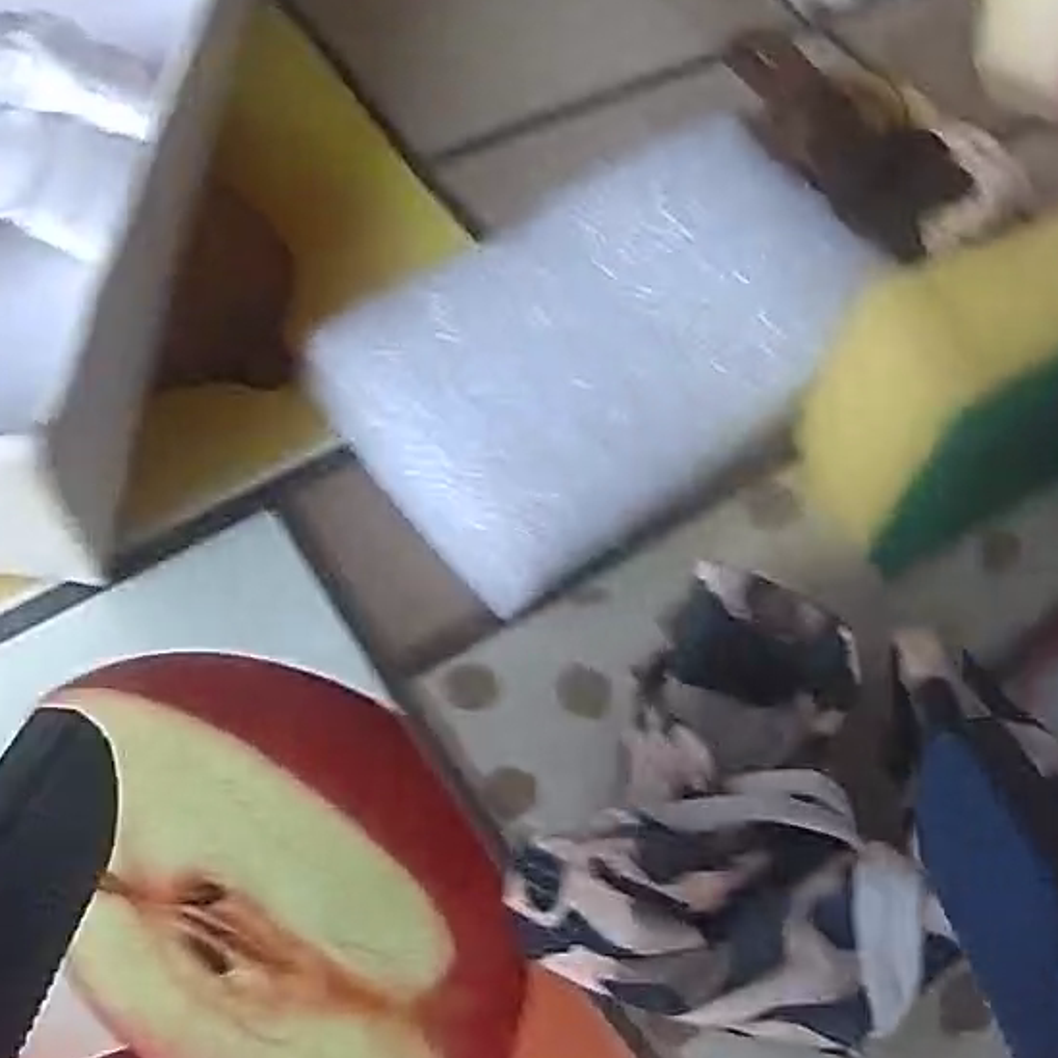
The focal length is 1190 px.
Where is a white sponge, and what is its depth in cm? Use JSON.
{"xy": [554, 386], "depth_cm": 17.0}
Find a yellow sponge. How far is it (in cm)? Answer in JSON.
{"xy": [983, 369], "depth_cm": 15.4}
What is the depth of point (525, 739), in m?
0.161
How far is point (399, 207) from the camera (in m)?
0.213
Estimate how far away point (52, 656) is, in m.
0.160
